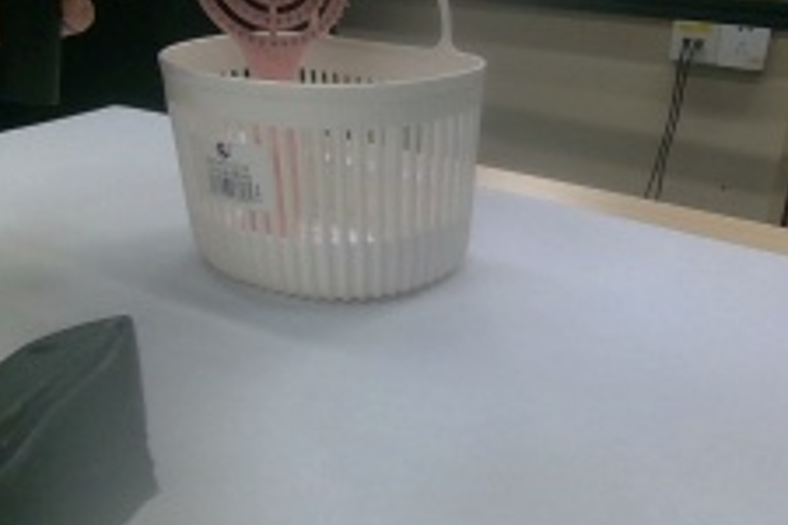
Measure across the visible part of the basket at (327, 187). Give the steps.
Real size ≈ 14.0 cm
Edge pixels: (180, 151), (482, 93)
Apparent size = √((482 - 180)² + (151 - 93)²) = 308 px
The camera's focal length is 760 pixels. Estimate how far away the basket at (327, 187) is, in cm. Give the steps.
Depth = focal length · real size / apparent size = 760 · 14.0 / 308 = 34.5 cm
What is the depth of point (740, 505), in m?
0.23
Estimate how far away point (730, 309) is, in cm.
35.1
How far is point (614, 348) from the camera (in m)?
0.32
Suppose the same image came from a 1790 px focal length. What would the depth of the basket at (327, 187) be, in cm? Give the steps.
Depth = focal length · real size / apparent size = 1790 · 14.0 / 308 = 81.4 cm
